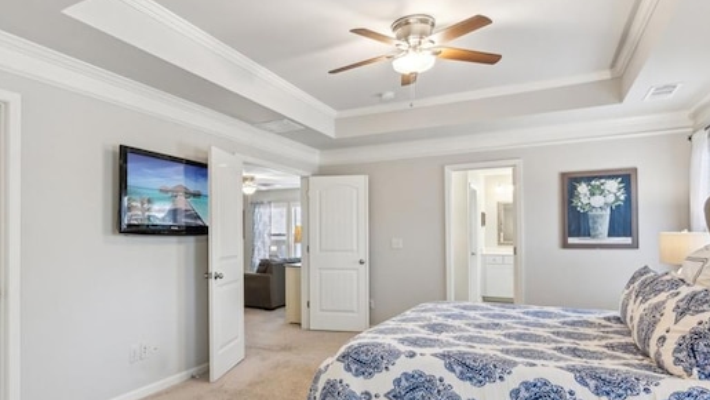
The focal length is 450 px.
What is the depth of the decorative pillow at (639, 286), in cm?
258.5
